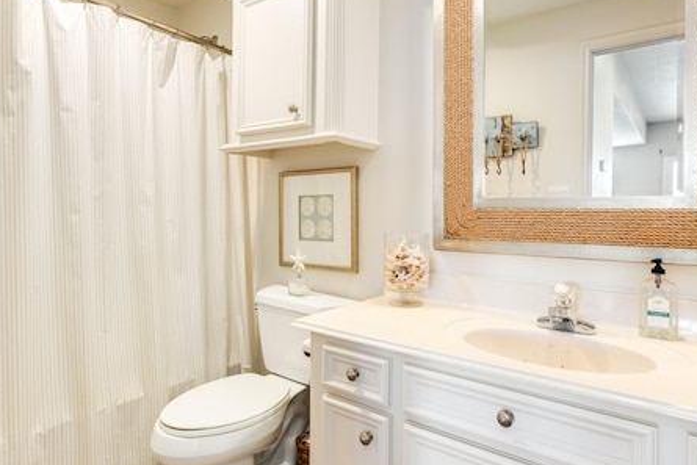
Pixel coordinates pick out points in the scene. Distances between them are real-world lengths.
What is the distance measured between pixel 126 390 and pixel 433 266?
128cm

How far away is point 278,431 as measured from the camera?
173 cm

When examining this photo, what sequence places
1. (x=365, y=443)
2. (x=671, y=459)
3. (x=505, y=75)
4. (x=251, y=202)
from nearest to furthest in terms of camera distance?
(x=671, y=459)
(x=365, y=443)
(x=505, y=75)
(x=251, y=202)

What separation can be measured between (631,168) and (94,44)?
1865mm

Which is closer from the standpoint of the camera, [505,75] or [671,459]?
[671,459]

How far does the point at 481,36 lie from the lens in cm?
152

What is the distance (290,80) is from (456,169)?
2.17 feet

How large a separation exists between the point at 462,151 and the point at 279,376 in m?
1.14

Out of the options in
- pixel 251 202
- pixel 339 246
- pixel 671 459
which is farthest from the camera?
pixel 251 202

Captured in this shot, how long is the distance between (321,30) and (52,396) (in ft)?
5.16

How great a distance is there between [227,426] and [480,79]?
4.55ft

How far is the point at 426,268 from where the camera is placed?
158 centimetres

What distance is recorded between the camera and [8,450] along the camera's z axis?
157cm

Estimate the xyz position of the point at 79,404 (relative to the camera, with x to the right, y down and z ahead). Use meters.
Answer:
(-0.98, 0.62, 1.74)

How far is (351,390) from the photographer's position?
1286 mm

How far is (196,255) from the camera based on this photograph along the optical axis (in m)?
2.08

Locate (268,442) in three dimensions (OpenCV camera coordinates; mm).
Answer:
(-279, 729, 1687)

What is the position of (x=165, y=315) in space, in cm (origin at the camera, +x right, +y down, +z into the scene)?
(-76, 34, 199)

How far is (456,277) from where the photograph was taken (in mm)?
1611

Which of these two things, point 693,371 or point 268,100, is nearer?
point 693,371

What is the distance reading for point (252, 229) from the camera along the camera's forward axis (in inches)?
90.6

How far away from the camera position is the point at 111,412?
1827mm

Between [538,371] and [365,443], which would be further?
[365,443]
